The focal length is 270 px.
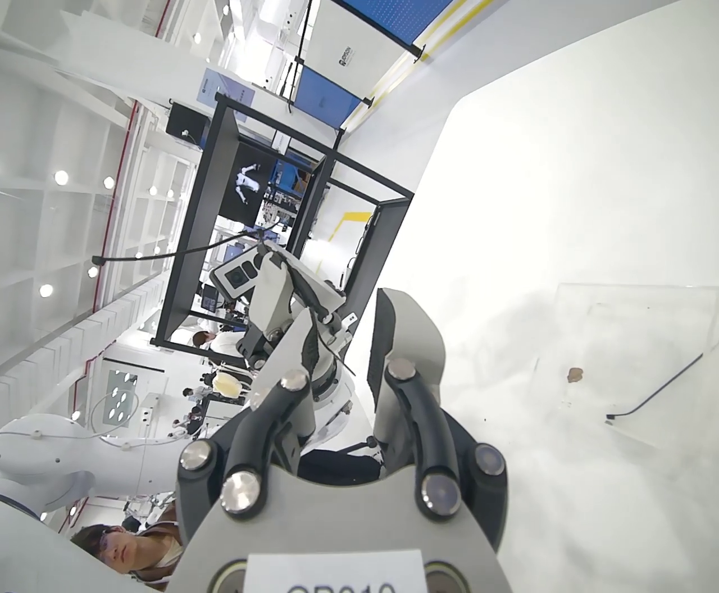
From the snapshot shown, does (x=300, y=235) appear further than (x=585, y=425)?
Yes

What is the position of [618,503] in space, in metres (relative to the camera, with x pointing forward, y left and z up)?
(0.165, -0.181, -0.144)

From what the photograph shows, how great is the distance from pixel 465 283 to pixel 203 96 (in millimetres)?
4381

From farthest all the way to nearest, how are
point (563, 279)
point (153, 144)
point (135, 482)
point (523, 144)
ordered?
point (153, 144)
point (135, 482)
point (523, 144)
point (563, 279)

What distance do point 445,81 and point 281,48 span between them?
398.7 centimetres

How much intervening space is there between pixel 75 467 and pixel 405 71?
3718mm

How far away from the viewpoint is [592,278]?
0.226 m

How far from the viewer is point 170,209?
4979 millimetres

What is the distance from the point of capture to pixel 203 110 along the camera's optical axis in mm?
3350

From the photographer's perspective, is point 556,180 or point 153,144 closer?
point 556,180

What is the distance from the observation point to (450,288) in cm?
38.9

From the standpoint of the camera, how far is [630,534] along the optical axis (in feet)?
0.501

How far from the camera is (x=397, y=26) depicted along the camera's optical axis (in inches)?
87.65

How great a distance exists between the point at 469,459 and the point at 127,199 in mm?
5418

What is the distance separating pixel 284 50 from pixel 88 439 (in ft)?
19.246

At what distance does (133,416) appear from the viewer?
4.191 m

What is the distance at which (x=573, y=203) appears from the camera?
0.853ft

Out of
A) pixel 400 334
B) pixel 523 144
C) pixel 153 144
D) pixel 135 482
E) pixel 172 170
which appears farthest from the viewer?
pixel 172 170

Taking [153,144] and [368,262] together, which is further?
[153,144]

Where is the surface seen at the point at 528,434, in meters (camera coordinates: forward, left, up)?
(0.237, -0.157, -0.128)

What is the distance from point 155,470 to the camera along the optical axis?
452 millimetres

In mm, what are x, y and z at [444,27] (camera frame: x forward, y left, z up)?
(2139, -775, 2274)
